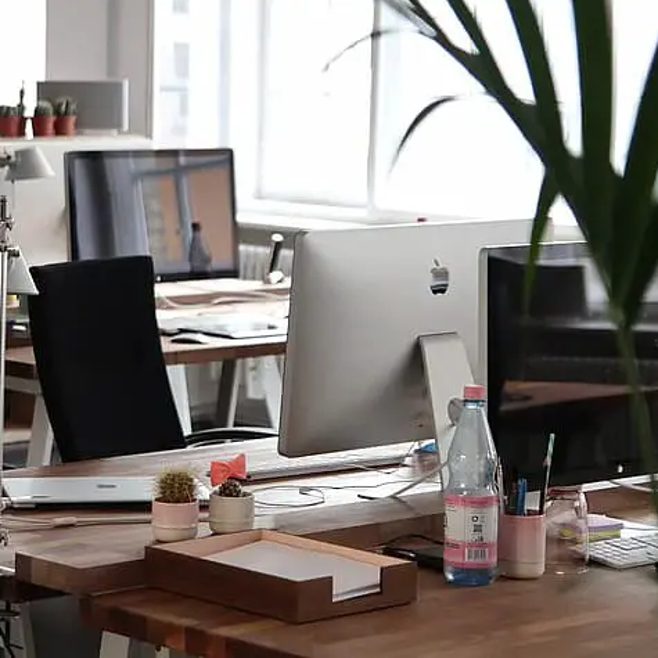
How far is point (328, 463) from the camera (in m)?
3.076
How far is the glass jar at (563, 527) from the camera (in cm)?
258.2
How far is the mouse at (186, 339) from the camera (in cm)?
449.2
